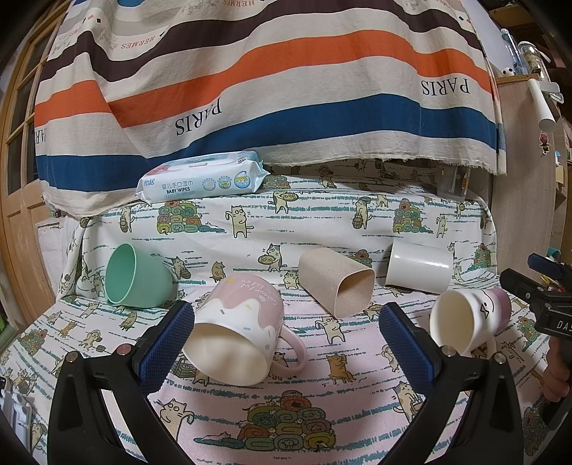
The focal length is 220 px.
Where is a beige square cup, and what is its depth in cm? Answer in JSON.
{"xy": [328, 270], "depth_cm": 27.8}
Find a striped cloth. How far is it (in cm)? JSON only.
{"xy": [143, 84], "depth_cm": 25.3}
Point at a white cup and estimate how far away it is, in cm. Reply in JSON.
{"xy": [415, 267], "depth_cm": 29.8}
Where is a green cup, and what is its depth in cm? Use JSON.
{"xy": [138, 280], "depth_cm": 23.8}
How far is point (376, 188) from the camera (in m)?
0.416
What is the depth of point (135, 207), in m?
0.301
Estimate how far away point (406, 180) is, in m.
0.481
